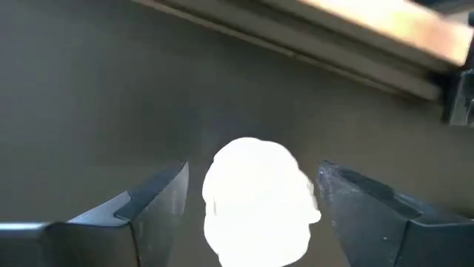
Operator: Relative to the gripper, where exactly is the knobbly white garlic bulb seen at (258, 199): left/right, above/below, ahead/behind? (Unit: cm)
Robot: left 0.1, then down 0.7, then back 1.0
